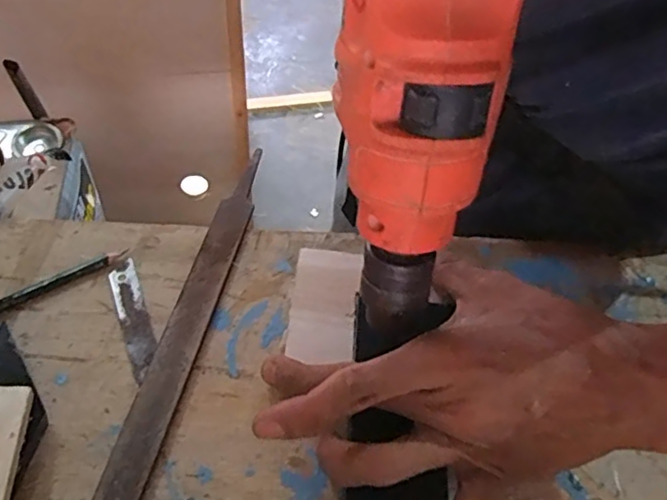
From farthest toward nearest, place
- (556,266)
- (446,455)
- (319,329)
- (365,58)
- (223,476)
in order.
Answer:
(556,266)
(319,329)
(223,476)
(446,455)
(365,58)

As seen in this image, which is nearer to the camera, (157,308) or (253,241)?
(157,308)

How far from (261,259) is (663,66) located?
231 mm

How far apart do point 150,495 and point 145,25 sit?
2.924 ft

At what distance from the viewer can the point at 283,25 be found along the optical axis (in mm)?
2082

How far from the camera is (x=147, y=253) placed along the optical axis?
1.221 feet

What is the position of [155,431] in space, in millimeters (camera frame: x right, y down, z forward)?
(-92, 92, 291)

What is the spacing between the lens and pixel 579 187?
1.202 ft

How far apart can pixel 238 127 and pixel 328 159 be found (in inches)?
18.83

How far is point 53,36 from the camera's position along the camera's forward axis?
97.0cm

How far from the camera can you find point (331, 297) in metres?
0.348

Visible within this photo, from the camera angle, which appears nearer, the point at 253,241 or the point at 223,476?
the point at 223,476

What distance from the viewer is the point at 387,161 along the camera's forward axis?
0.229 meters

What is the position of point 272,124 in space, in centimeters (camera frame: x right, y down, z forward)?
(-18.8, -37.5, 171.8)

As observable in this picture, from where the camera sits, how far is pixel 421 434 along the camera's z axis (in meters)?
0.267

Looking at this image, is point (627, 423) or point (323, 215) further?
point (323, 215)

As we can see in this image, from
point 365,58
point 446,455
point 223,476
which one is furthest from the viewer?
point 223,476

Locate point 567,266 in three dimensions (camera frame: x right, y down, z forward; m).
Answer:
(0.143, 0.009, 0.385)

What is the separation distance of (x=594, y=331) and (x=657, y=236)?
14.4 centimetres

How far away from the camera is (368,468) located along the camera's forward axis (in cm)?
25.6

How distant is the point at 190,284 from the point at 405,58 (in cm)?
20.4

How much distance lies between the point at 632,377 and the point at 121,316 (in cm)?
26.5

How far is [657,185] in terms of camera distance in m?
0.329
